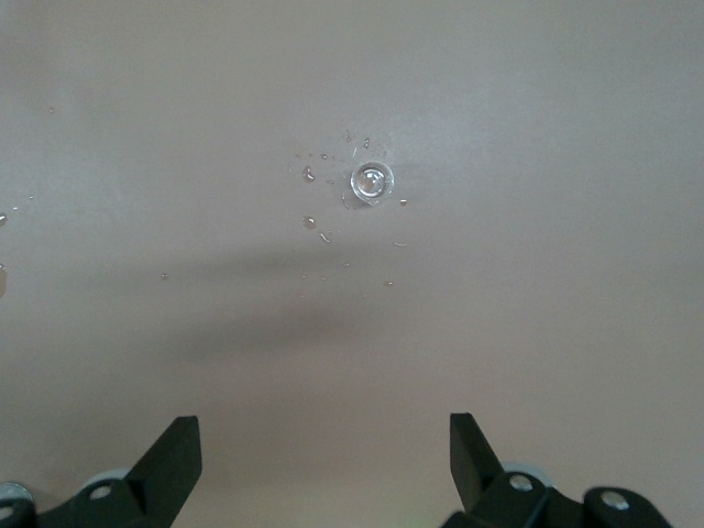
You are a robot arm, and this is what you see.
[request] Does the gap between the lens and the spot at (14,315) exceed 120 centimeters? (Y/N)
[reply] N
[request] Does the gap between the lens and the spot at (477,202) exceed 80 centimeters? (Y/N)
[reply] N
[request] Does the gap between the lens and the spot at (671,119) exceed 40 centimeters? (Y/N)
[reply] Y
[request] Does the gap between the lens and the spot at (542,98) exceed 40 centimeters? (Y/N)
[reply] Y
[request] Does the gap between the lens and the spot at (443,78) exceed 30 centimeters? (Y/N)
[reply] Y
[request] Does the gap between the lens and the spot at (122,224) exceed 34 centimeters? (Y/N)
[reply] Y
